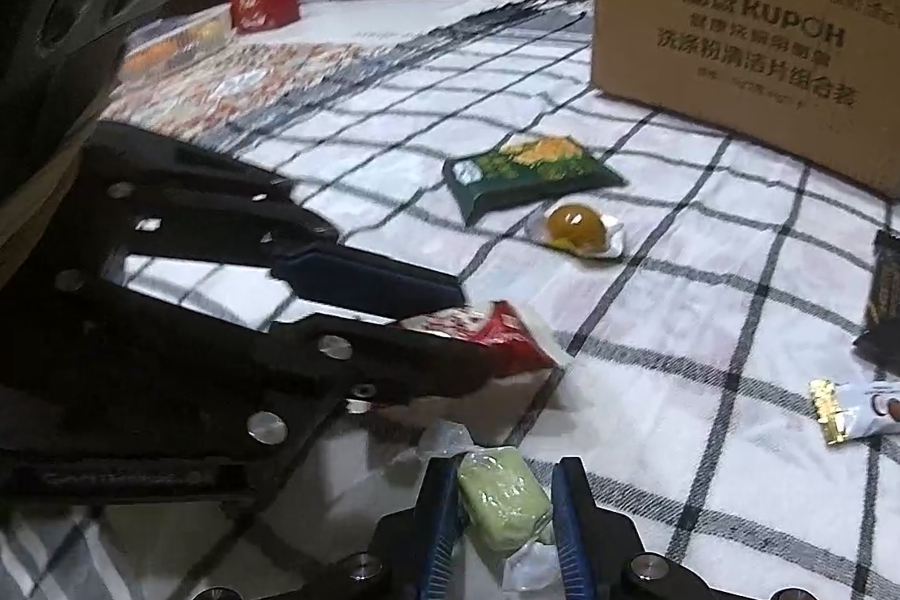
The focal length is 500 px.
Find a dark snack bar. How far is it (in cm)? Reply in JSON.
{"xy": [893, 340], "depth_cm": 15.8}
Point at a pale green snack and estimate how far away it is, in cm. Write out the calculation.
Location: (503, 494)
Endpoints: (470, 515), (533, 476)
Size in pixels = √((533 - 470)² + (515 - 476)²) = 74 px
Real size ≈ 1.8 cm
Distance = focal length · real size / size in pixels = 500 · 1.8 / 74 = 12.2 cm
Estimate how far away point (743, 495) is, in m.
0.135
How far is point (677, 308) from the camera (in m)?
0.188
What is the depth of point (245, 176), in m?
0.131
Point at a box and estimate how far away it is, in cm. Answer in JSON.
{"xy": [804, 41], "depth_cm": 21.3}
